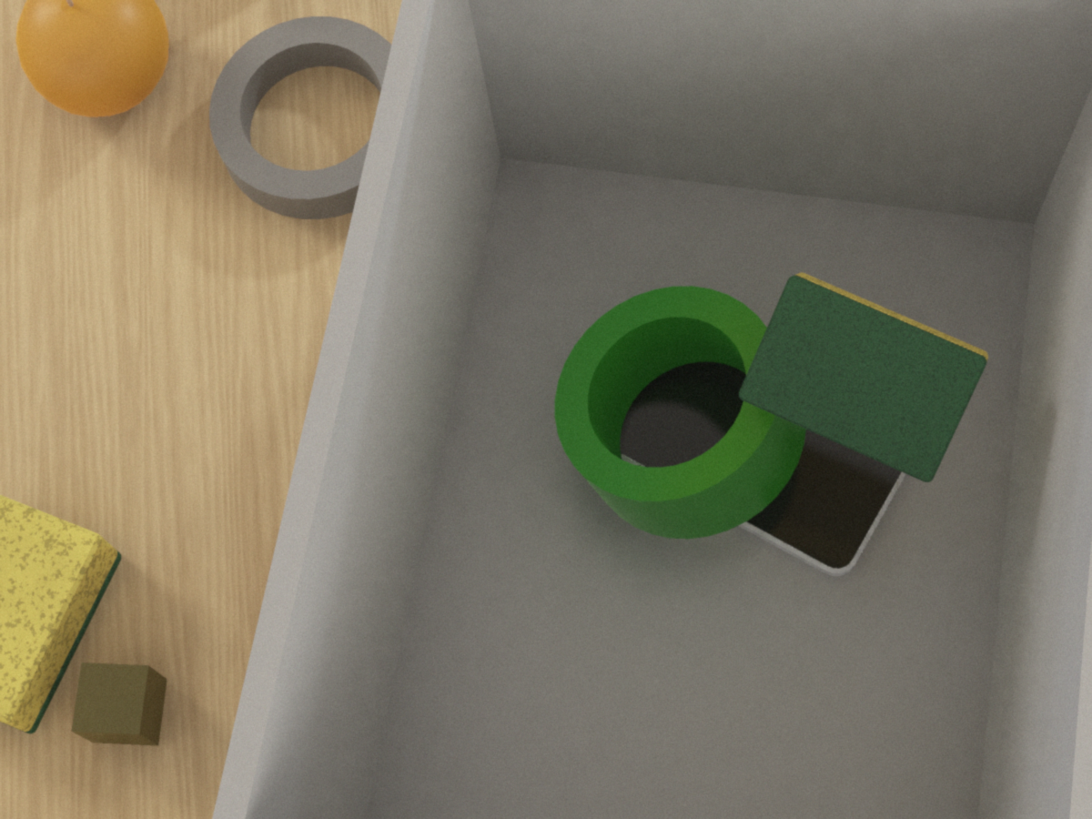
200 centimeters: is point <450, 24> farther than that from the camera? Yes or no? No
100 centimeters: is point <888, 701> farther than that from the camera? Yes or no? No
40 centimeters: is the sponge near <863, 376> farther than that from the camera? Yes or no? Yes
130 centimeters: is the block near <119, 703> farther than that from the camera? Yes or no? No
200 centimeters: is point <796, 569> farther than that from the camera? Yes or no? No
